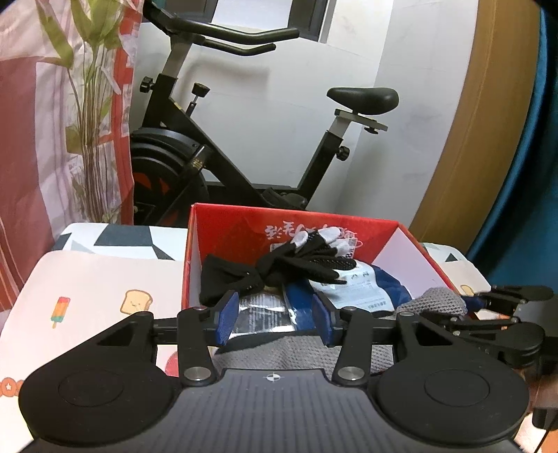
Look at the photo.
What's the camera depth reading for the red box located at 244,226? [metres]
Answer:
0.320
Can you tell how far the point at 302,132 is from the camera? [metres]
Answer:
1.072
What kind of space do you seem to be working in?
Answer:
An indoor room
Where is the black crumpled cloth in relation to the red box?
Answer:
The black crumpled cloth is inside the red box.
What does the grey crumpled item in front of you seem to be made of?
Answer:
Soft fabric
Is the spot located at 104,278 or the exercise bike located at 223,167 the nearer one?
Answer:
spot located at 104,278
